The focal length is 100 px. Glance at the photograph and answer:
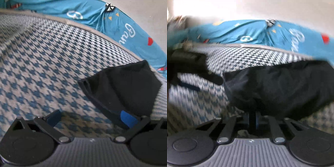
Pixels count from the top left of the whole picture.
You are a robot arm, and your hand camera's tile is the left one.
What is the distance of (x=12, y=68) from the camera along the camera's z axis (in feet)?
0.516

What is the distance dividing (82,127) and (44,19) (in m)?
0.418

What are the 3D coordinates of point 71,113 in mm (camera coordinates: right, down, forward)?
(-22, 52, 163)

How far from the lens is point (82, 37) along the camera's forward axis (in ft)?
1.079

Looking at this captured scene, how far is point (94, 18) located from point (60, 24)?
154 mm

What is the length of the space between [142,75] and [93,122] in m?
0.298

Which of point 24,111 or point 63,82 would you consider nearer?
point 24,111

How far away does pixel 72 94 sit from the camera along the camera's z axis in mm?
187

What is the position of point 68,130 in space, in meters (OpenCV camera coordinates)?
(-0.025, 0.076, 0.142)

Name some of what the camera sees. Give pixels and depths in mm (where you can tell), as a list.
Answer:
- blue-and-white houndstooth blanket (41, 66): 192 mm
- teal printed sheet (89, 11): 347 mm
- pale wall (160, 19)

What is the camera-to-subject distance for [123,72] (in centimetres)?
28.9

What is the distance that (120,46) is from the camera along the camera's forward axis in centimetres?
44.2

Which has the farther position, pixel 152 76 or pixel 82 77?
pixel 152 76

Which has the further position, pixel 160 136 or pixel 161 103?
pixel 161 103

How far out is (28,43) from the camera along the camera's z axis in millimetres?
212

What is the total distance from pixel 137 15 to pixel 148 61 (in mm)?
319

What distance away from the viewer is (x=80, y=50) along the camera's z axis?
27.8 cm

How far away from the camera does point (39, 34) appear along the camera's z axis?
248 mm
